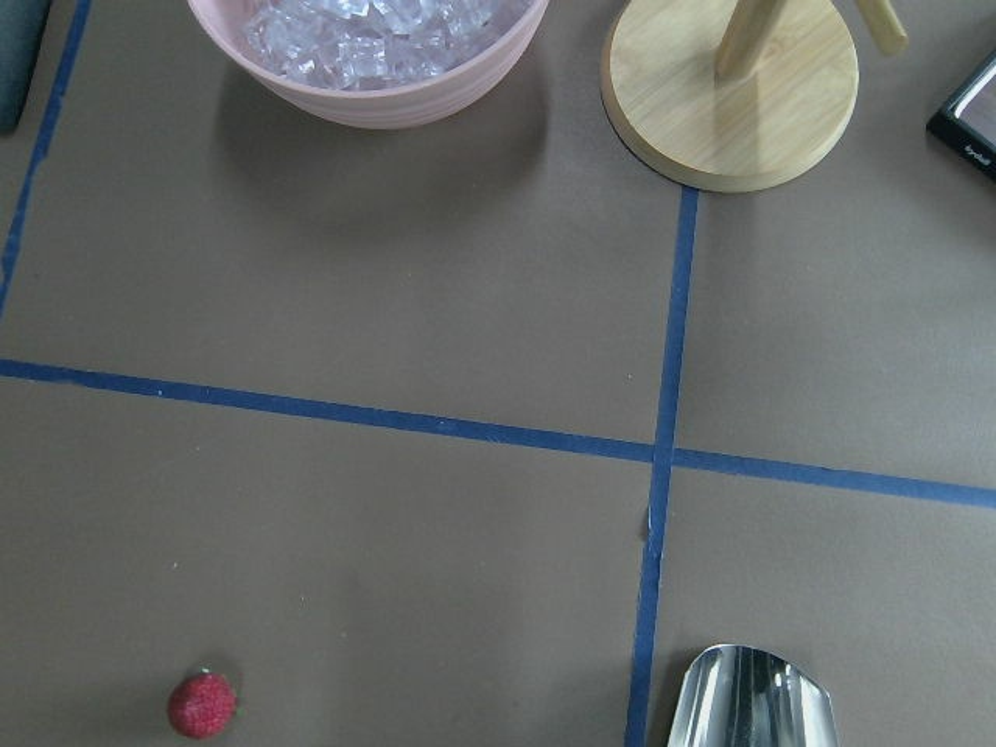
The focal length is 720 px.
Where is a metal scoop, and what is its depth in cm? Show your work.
Pixel: (744, 696)
Edge pixels: (680, 695), (827, 695)
Size in pixels = 827 - 680 = 147 px
Actual size ≈ 7.4 cm
Depth = focal length × actual size / size in pixels = 720 × 7.4 / 147 = 36.2 cm
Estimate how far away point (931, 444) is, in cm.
39.5
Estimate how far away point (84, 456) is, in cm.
41.1
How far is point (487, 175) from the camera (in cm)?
43.5
